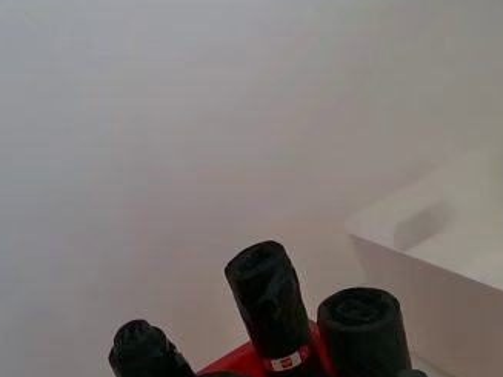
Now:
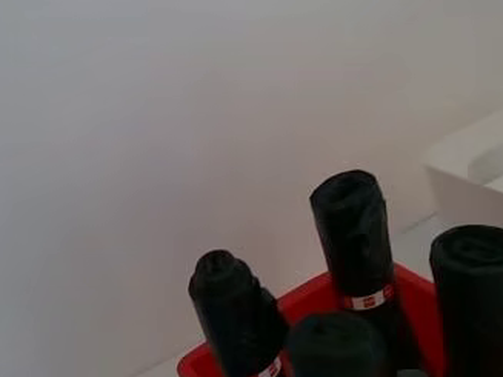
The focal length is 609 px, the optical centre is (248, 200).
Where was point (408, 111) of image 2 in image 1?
[338, 182]
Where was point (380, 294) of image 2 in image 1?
[297, 355]
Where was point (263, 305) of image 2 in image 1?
[176, 368]
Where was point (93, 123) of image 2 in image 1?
[34, 207]
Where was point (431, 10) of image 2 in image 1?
[352, 89]
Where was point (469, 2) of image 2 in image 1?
[389, 81]
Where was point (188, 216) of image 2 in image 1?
[129, 289]
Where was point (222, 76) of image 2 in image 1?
[155, 158]
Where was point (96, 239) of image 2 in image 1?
[40, 314]
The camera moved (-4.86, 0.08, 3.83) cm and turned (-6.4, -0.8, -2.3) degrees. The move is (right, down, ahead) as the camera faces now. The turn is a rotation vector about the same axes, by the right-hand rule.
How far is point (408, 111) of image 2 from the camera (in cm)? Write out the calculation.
Match in image 1: (338, 182)
Lens distortion: small
With the camera's turn undone = (338, 182) rotated by (6.4, 0.8, 2.3) degrees = (350, 117)
Shift in x = 350 - 408 = -58 px
Pixels from centre = 350 - 248 = 102 px
Depth = (focal length × move right - pixels from centre × move ahead) / shift = (609 × (-4.86) - 102 × 3.83) / (-58) = (-2959.74 - 390.66) / (-58) = -3350.4 / (-58) = 57.8 cm
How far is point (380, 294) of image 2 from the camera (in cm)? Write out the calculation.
Match in image 1: (297, 355)
Lens distortion: small
With the camera's turn undone = (297, 355) rotated by (6.4, 0.8, 2.3) degrees = (300, 286)
Shift in x = 300 - 380 = -80 px
Pixels from centre = 300 - 248 = 52 px
Depth = (focal length × move right - pixels from centre × move ahead) / shift = (609 × (-4.86) - 52 × 3.83) / (-80) = (-2959.74 - 199.16) / (-80) = -3158.9 / (-80) = 39.5 cm
